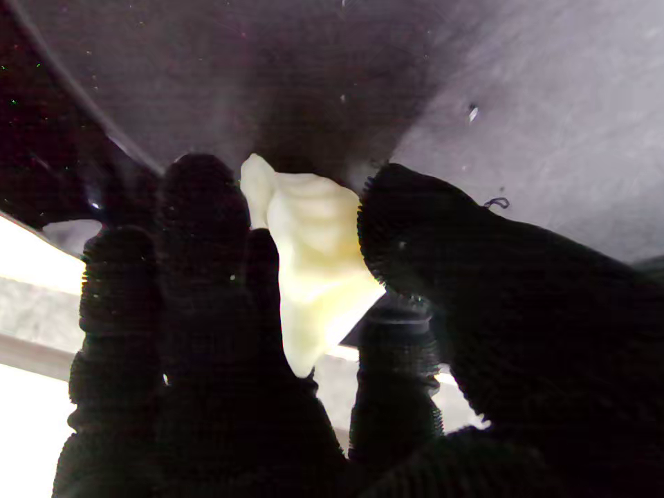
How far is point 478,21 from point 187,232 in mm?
66

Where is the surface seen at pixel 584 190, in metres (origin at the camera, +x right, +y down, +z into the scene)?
(0.062, -0.014, 0.096)

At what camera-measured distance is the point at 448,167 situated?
3.80 inches

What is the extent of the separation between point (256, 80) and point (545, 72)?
56 millimetres

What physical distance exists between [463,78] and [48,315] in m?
0.39

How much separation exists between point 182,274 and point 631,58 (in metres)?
0.09

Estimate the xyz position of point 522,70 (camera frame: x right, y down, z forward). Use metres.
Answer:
(0.034, -0.032, 0.070)

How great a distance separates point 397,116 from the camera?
0.09m

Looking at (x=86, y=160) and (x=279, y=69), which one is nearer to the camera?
(x=279, y=69)

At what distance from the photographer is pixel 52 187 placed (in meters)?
0.10

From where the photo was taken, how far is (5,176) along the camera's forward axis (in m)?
0.09

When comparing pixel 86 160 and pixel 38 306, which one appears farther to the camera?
pixel 38 306

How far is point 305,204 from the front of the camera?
0.12m

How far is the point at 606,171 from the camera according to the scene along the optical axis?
8.9cm

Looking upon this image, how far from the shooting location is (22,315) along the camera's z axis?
32.0 cm

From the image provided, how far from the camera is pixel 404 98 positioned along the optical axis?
3.16 inches

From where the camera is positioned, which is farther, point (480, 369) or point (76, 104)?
point (76, 104)

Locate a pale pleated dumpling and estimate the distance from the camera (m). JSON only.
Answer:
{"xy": [313, 256], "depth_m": 0.120}
